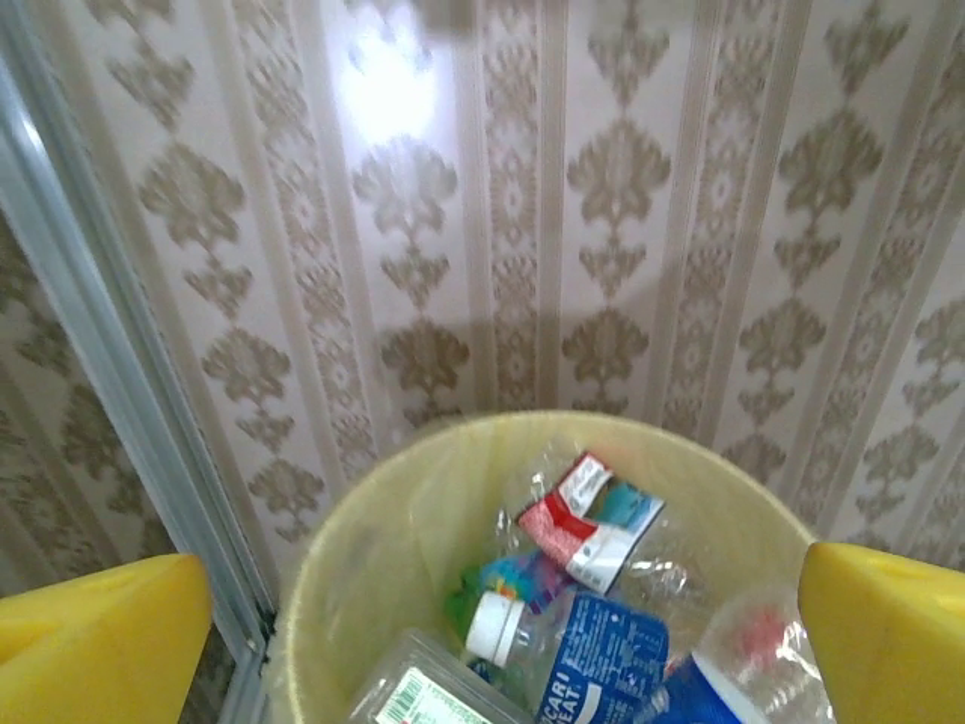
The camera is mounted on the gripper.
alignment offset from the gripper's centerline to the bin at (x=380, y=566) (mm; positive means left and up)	71, -208
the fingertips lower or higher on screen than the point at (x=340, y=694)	higher
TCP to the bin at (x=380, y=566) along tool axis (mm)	210
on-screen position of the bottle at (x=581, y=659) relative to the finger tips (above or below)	below
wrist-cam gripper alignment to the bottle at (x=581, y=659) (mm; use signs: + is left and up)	-39, -160
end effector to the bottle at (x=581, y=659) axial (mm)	107
